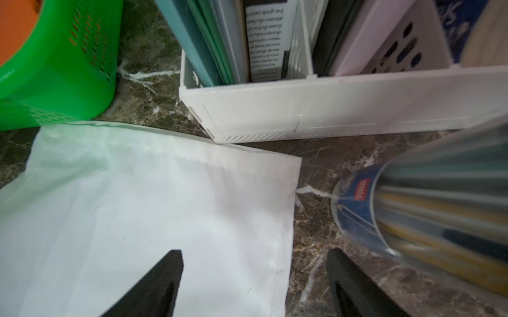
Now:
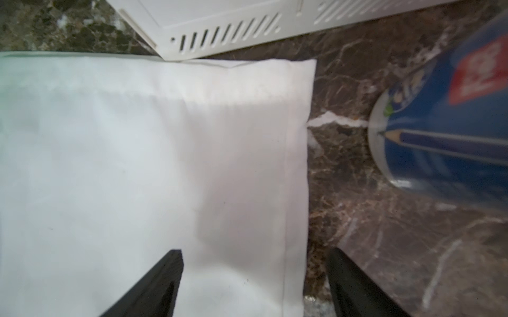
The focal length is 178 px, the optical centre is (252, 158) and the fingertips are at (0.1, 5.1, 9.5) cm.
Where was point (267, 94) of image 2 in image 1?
[273, 171]
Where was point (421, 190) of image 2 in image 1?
[361, 242]
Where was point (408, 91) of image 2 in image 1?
[353, 182]
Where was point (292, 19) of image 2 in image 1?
[290, 134]
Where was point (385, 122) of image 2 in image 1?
[338, 198]
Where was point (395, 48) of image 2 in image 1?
[348, 154]
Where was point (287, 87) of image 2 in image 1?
[285, 170]
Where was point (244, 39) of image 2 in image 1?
[263, 138]
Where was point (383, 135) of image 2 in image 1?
[336, 206]
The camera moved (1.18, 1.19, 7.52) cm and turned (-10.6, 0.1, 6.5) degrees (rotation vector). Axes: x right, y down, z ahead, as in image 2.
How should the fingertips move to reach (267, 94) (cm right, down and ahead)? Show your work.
Match in image 1: (273, 171)
Lens distortion: small, but non-square pixels can throw off triangulation
Estimated depth: about 10.8 cm
Right of the camera: about 0.9 cm
Down from the camera: about -3.6 cm
From the fingertips = (right, down, depth) - fingertips = (0.9, -3.6, 10.8) - (0.1, 5.1, 9.5) = (0.8, -8.7, 1.3) cm
Between the fingers? no
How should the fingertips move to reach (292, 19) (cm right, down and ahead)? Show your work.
Match in image 1: (290, 134)
Lens distortion: small
With the camera's turn undone = (290, 134) rotated by (10.6, -0.1, -6.5) degrees = (286, 95)
Parallax in y = 95 - 19 = 76 px
Pixels from centre = 95 - 158 = -63 px
Depth = (focal length * move down - pixels from centre * move ahead) / parallax = (178 * 1.19 - (-63) * 7.52) / 76 = (211.82 - (-473.76)) / 76 = 685.58 / 76 = 9.0 cm
Right of the camera: about 2.0 cm
Down from the camera: about -6.6 cm
From the fingertips = (right, down, depth) - fingertips = (2.0, -6.6, 9.0) - (0.1, 5.1, 9.5) = (1.9, -11.7, -0.5) cm
Between the fingers? no
